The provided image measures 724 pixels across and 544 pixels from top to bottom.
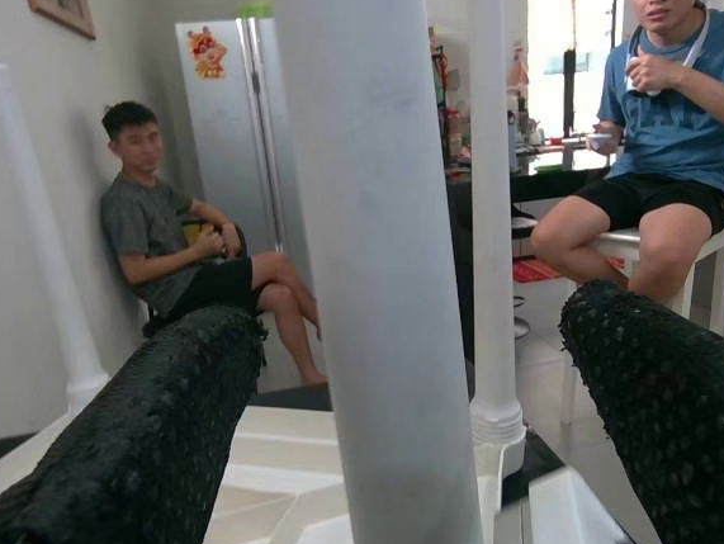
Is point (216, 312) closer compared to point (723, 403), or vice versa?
point (723, 403)

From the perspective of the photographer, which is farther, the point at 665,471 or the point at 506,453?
the point at 506,453

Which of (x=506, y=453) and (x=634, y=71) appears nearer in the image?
(x=506, y=453)

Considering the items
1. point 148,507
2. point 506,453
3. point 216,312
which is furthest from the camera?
point 506,453

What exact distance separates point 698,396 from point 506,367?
0.422 meters

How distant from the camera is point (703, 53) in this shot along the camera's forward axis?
117.3cm

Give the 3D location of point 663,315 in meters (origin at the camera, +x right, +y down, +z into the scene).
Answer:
(0.049, 0.007, 0.081)

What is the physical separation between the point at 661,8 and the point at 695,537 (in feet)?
4.540

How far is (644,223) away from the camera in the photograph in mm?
1203

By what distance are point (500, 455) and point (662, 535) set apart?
16.38 inches

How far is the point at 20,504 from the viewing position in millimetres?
55

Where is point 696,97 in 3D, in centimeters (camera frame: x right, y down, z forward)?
(76.5, -40.1, 115.0)

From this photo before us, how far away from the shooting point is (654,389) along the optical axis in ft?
0.235

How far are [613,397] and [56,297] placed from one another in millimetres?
640

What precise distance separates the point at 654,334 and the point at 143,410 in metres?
0.072

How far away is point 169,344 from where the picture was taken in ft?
0.257

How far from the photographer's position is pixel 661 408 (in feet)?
0.230

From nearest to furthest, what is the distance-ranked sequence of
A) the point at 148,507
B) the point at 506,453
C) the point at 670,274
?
1. the point at 148,507
2. the point at 506,453
3. the point at 670,274

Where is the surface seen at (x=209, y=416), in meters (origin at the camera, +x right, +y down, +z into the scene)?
(-0.022, 0.021, 0.076)

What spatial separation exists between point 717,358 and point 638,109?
149.6 cm

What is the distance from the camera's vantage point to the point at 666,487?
0.224 ft

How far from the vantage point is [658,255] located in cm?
112.3

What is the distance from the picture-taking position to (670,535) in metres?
0.068
